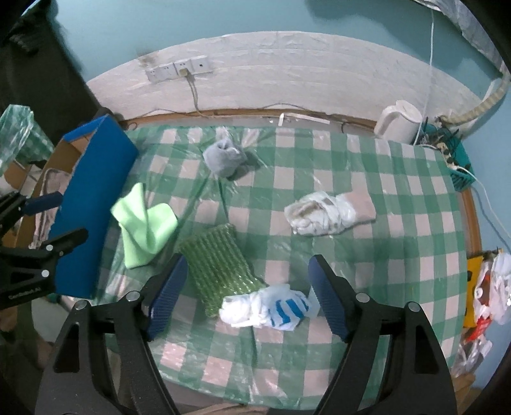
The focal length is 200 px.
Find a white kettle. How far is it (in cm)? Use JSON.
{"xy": [400, 121], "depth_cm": 48.5}
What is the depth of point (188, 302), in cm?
22.5
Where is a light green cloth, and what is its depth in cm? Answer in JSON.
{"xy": [146, 229], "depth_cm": 25.2}
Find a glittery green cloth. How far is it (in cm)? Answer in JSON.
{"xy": [219, 270], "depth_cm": 23.1}
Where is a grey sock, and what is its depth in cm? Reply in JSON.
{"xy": [224, 156], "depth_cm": 25.2}
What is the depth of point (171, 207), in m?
0.282
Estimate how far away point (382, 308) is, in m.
0.062
